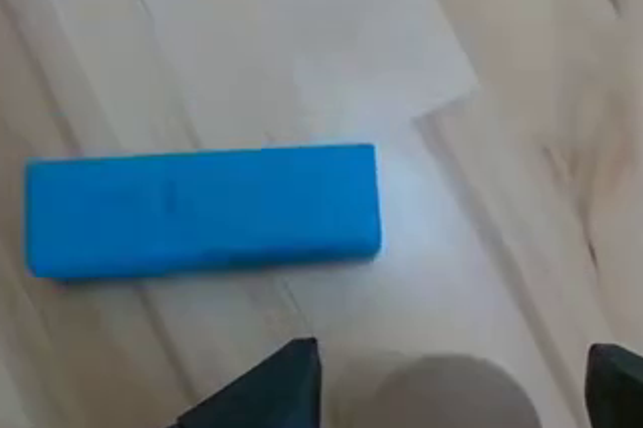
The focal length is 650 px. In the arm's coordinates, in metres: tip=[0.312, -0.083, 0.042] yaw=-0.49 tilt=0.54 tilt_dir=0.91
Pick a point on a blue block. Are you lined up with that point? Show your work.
Blue block: pixel (226, 209)
Going straight down, the gripper lands at: (420, 368)
Error right in the image ≈ -0.046 m
Error up in the image ≈ 0.035 m
Image right, in the arm's axes = (cos(yaw), sin(yaw)) = (cos(-0.49), sin(-0.49)) = (0.882, -0.471)
Image up, in the arm's axes = (-sin(yaw), cos(yaw)) = (0.471, 0.882)
Move = error right × image right + error up × image up = -0.046 × (0.882, -0.471) + 0.035 × (0.471, 0.882) = (-0.024, 0.053) m
New position = tip + move = (0.312, -0.083) + (-0.024, 0.053) = (0.288, -0.030) m
Length of the move = √((-0.024)² + 0.053²) = 0.058 m
Lined up (within 0.02 m)? 0.058 ≥ 0.02, so no
